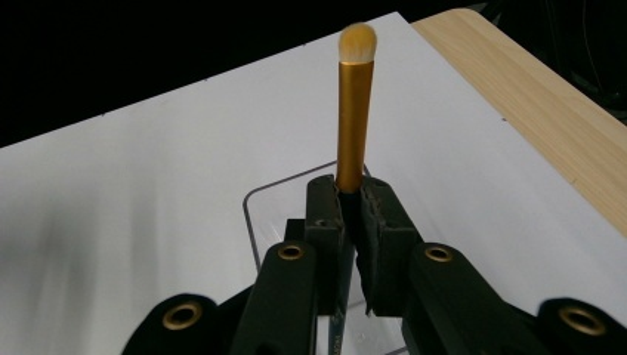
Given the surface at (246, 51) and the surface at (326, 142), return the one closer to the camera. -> The surface at (326, 142).
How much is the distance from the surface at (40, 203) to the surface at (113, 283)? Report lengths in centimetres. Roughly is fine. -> 13 cm.
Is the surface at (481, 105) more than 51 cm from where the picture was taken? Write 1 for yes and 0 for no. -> 0
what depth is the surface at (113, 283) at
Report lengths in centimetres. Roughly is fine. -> 26 cm.
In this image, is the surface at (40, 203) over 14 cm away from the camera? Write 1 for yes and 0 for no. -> 1
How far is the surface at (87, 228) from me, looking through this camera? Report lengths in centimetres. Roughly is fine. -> 29 cm.
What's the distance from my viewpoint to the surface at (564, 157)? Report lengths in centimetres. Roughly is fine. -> 29 cm.
